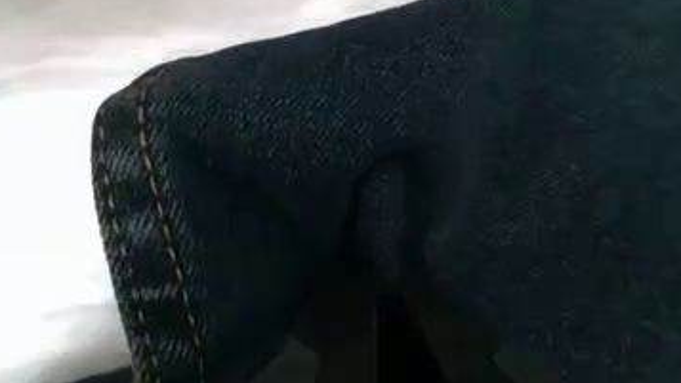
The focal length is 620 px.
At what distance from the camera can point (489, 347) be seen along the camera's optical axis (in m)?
0.072

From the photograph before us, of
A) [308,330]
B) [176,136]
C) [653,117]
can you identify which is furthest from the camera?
[653,117]

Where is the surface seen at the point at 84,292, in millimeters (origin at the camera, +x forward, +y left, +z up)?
(147, 62, -24)

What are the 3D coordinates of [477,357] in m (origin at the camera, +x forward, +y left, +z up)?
(0.069, -0.015, -0.018)

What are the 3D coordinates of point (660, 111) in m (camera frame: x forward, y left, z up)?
(0.144, -0.073, 0.018)

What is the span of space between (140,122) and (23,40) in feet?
0.222

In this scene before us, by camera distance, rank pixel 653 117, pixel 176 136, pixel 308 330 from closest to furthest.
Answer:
pixel 308 330 → pixel 176 136 → pixel 653 117

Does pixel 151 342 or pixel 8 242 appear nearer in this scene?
pixel 151 342

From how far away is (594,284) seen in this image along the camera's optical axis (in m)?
0.136

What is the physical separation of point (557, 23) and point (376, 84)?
0.160 ft

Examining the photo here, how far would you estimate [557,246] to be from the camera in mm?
135

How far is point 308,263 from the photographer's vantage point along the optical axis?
0.118m

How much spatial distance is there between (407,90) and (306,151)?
0.080 ft

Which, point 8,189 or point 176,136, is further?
point 8,189

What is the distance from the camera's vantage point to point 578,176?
0.138m

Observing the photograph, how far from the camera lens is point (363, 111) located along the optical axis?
11.6cm

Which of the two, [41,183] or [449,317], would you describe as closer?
[449,317]

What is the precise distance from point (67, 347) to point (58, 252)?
23 mm

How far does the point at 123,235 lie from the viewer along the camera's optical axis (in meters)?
0.104

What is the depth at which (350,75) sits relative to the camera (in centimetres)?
11.7

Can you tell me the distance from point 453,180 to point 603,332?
48 mm

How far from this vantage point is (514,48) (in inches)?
5.26

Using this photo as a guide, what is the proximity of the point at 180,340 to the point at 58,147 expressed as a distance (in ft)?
0.229
